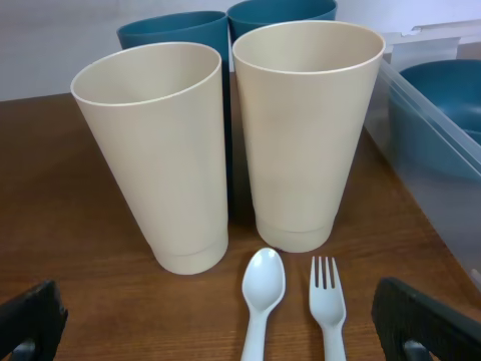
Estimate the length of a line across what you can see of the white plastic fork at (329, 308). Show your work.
True size ≈ 2.6 cm
Edge pixels: (310, 308), (346, 308)
Size in pixels = 346 − 310 = 36 px
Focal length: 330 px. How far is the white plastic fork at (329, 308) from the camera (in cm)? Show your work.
Distance = focal length × true size / size in pixels = 330 × 2.6 / 36 = 23.8 cm
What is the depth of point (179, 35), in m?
0.24
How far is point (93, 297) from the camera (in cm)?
27.1
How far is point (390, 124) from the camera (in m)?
0.30
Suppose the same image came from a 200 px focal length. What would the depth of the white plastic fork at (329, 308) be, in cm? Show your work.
Distance = focal length × true size / size in pixels = 200 × 2.6 / 36 = 14.4 cm
